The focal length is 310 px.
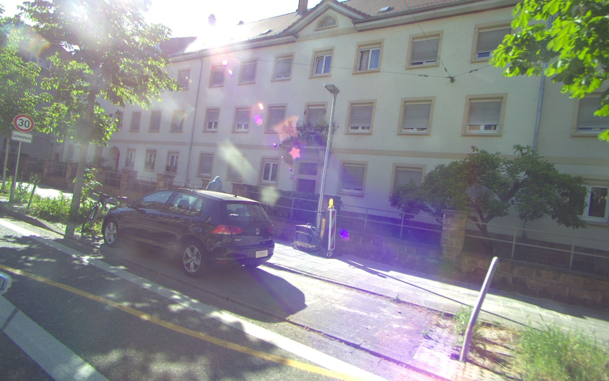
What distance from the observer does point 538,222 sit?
38.6 feet

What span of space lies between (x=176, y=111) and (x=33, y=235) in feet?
59.2

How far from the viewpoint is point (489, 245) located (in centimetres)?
1101

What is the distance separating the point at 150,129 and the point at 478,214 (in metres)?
23.6

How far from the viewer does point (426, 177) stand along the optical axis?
11.3 metres

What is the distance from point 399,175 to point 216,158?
12083 millimetres

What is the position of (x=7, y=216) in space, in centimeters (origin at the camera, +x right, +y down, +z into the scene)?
(-877, 48, 919)

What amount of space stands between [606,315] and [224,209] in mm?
7496

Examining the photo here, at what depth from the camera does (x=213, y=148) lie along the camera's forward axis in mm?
20925

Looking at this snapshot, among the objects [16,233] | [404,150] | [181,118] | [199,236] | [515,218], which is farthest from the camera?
[181,118]

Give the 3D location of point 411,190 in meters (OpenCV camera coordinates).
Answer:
(4.13, -0.33, 12.23)

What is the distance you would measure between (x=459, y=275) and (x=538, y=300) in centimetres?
157

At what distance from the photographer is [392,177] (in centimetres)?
1466

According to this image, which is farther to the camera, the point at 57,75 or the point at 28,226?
the point at 57,75

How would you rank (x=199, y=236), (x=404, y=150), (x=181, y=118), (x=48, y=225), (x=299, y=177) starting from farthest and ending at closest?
(x=181, y=118)
(x=299, y=177)
(x=404, y=150)
(x=48, y=225)
(x=199, y=236)

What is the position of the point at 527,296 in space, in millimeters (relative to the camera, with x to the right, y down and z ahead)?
(4787, 2033, 6777)

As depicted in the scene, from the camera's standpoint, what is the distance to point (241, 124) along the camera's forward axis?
65.8 ft

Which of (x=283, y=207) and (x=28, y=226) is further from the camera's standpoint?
(x=283, y=207)

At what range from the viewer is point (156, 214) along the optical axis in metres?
6.08

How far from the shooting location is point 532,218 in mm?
11189

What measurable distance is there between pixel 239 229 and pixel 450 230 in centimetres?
530

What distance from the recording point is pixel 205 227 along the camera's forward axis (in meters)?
5.39
